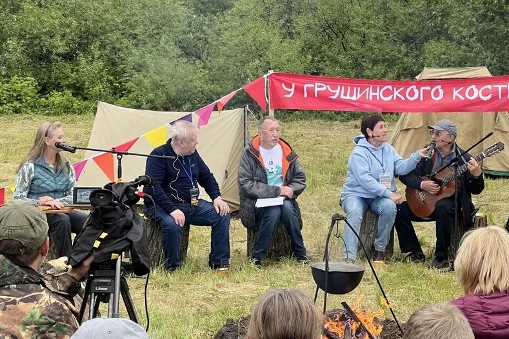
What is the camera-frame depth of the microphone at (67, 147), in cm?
570.3
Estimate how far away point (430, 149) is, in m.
7.326
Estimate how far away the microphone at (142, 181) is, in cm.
413.7
